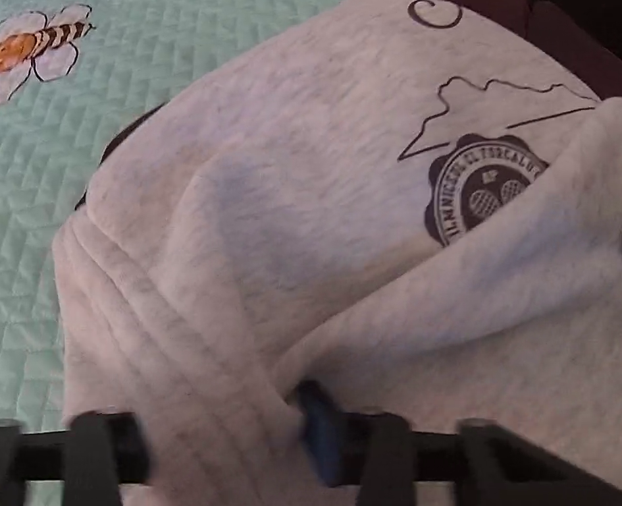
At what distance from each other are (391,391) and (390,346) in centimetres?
1.5

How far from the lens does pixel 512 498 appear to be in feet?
0.214

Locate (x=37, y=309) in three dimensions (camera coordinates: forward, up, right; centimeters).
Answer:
(20.2, -2.6, -12.7)

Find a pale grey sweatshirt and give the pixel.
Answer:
[309,196]

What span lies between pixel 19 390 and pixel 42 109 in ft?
0.679

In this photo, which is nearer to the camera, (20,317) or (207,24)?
(20,317)

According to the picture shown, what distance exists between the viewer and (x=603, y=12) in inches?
34.70

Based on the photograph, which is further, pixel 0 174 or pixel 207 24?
pixel 207 24

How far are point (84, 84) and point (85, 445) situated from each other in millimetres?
297

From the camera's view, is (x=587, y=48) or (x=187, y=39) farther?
(x=187, y=39)

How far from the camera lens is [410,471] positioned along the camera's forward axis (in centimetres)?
7.8

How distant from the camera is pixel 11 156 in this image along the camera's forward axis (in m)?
0.265

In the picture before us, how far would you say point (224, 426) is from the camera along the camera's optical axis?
0.112 metres

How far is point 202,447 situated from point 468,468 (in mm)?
64

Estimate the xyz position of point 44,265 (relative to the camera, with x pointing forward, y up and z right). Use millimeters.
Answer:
(216, -6, -131)

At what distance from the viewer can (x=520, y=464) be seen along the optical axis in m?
0.082

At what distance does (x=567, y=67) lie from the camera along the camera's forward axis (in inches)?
10.08

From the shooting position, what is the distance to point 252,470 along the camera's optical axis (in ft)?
0.375
